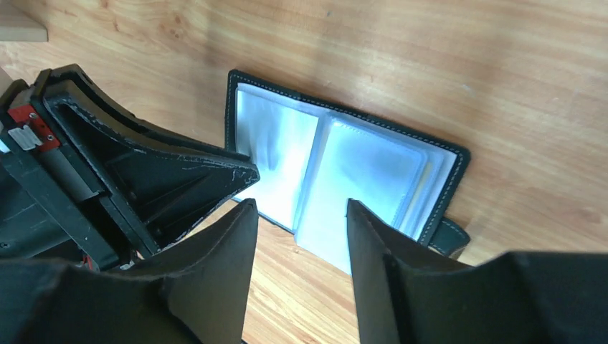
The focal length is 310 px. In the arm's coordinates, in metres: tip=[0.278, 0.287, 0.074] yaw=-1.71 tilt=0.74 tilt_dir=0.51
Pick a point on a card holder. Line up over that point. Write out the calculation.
Card holder: at (332, 154)
Spot straight below the gripper: (332, 176)
Offset right in the picture ≈ -0.001 m
Offset up in the picture ≈ 0.014 m
Picture right, in the arm's axes = (cos(yaw), sin(yaw)) = (cos(-1.71), sin(-1.71)) = (-0.139, -0.990)
Picture up, in the arm's axes = (-sin(yaw), cos(yaw)) = (0.990, -0.139)
Move = offset right × picture right + offset up × picture up = -0.001 × (-0.139, -0.990) + 0.014 × (0.990, -0.139) = (0.014, -0.001) m
Target = tip + move = (0.278, 0.287) + (0.014, -0.001) = (0.292, 0.286) m
Length of the move = √(0.014² + (-0.001)²) = 0.014 m
Lined up before moving (within 0.02 m)? 0.014 < 0.02, so yes
